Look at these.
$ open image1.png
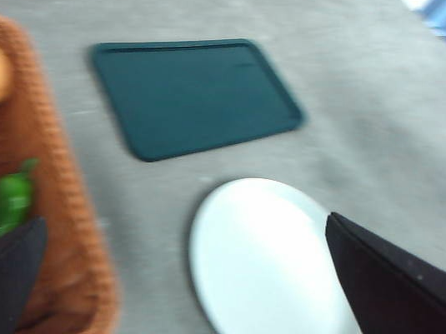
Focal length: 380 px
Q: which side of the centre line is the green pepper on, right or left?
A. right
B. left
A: B.
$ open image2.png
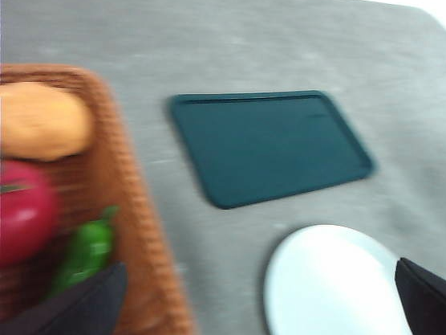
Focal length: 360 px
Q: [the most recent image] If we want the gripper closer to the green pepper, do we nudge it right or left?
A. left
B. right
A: A.
